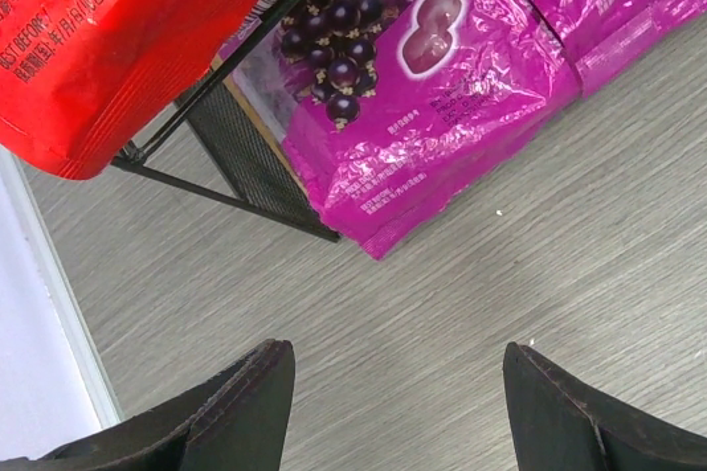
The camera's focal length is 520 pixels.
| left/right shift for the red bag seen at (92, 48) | Left 0.066 m. |
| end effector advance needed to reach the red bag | 0.032 m. |
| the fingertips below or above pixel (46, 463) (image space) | Above. |
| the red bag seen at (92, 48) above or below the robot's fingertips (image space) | Above. |
